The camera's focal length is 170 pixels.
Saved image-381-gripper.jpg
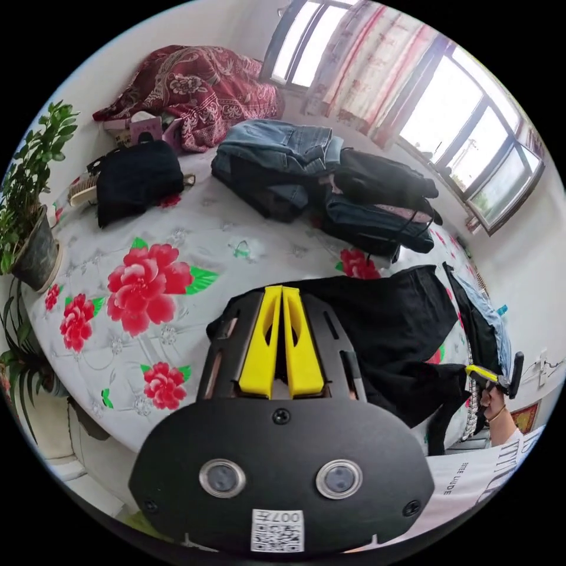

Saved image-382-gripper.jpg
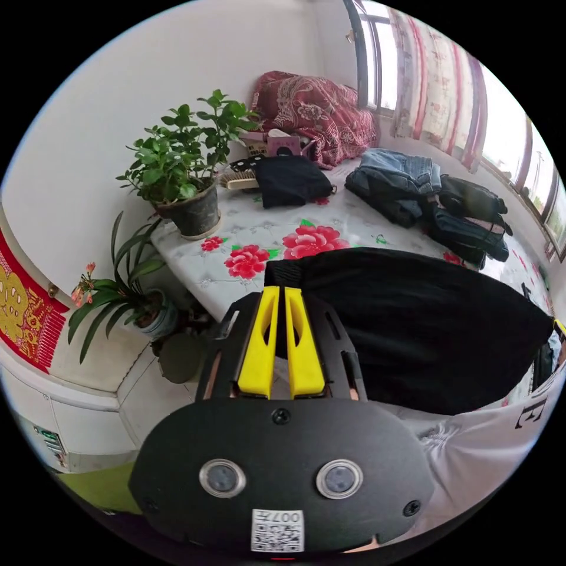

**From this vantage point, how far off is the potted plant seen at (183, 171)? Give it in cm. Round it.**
~37 cm.

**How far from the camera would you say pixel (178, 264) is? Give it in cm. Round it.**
~51 cm.

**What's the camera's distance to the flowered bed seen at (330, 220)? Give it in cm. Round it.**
~56 cm.

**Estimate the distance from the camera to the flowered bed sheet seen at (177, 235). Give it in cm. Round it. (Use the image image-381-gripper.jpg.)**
~34 cm.

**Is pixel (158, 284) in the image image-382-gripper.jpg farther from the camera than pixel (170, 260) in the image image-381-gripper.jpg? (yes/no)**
Yes.

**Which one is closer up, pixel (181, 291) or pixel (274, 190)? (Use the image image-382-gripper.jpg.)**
Pixel (274, 190).

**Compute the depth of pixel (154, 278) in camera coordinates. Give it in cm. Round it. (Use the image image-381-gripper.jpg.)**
~28 cm.

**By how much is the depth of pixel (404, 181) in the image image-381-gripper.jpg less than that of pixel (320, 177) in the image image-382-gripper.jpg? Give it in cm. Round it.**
28 cm.

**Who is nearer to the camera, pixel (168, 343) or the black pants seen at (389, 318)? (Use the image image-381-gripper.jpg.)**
Pixel (168, 343).

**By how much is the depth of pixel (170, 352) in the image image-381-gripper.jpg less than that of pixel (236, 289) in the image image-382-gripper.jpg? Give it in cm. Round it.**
19 cm.

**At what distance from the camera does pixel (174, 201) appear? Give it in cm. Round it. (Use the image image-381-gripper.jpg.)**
~39 cm.

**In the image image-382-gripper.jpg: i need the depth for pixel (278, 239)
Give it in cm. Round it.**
~52 cm.

